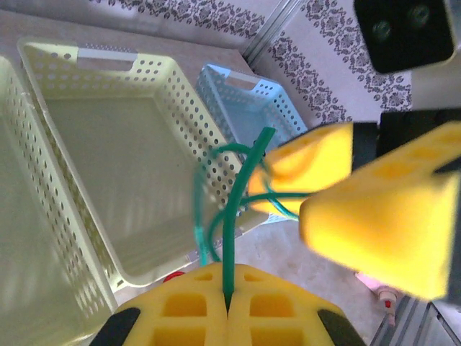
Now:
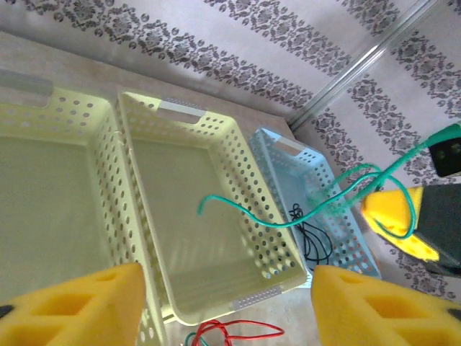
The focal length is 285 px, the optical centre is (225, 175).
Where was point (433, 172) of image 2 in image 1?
[393, 85]
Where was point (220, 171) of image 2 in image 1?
[169, 120]
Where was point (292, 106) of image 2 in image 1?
[245, 35]
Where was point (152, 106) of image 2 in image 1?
[69, 56]
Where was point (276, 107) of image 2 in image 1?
[227, 38]
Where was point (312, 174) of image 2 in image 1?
[272, 107]
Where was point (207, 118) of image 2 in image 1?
[142, 62]
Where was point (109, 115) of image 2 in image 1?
[12, 75]
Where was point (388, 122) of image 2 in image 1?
[346, 39]
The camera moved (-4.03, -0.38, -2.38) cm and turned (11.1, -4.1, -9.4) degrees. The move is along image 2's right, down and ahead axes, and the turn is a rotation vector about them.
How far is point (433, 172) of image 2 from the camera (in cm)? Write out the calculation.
In image 1: (393, 85)
Lens distortion: small
Corrected for the turn = (393, 85) rotated by (-11.1, 4.1, 9.4) degrees = (424, 170)
Shift in x = 424 - 433 = -9 px, too small to triangulate
Depth by eye ≈ 62.7 cm
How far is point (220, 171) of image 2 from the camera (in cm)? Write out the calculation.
In image 1: (169, 120)
Lens distortion: small
Corrected for the turn = (169, 120) rotated by (-11.1, 4.1, 9.4) degrees = (196, 169)
Shift in x = 196 - 220 = -24 px
Pixels from centre = 196 - 225 = -29 px
Depth = (focal length · move right - pixels from centre · move ahead) / shift = (285 · (-4.03) - (-29) · (-2.38)) / (-24) = (-1148.55 - 69.02) / (-24) = -1217.57 / (-24) = 50.7 cm
